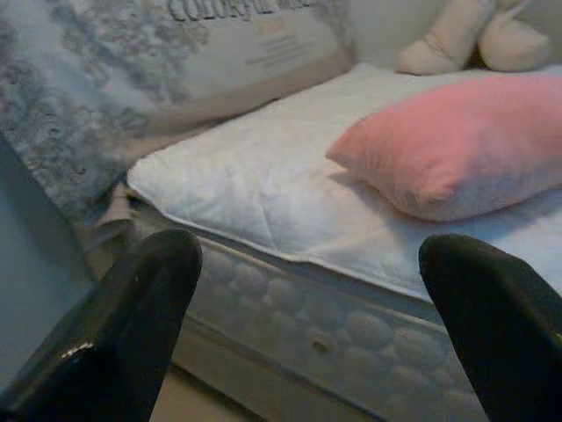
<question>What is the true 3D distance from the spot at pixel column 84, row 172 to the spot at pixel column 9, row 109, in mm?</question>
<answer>Somewhere around 161mm.</answer>
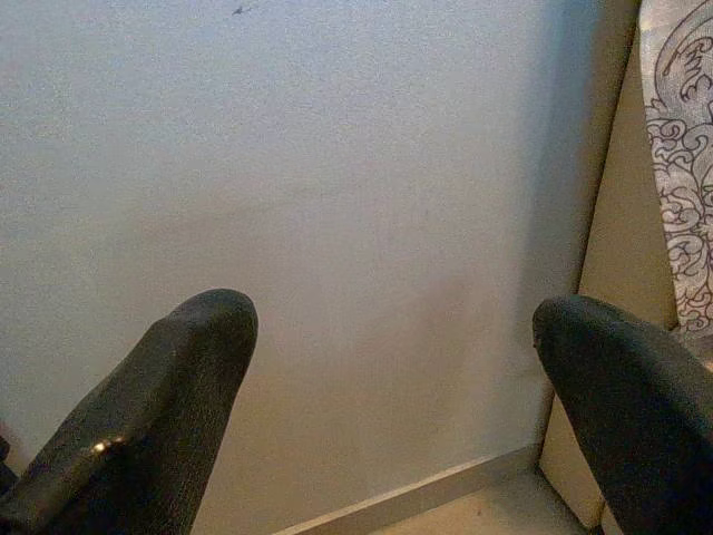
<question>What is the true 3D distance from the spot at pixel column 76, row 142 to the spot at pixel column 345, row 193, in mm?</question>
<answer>Somewhere around 232mm.</answer>
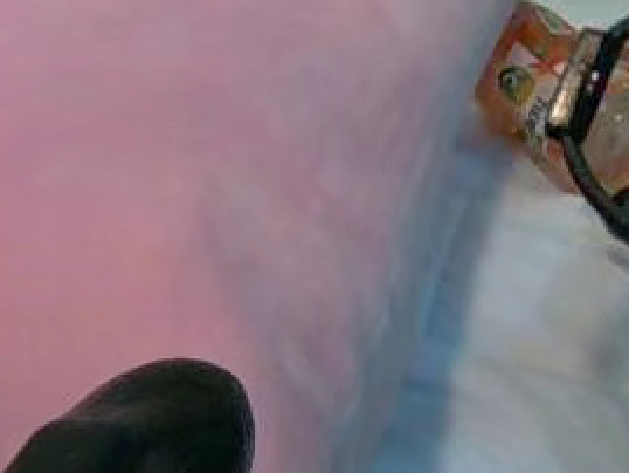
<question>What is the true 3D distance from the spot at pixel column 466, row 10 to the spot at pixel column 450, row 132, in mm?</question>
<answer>Somewhere around 53mm.</answer>
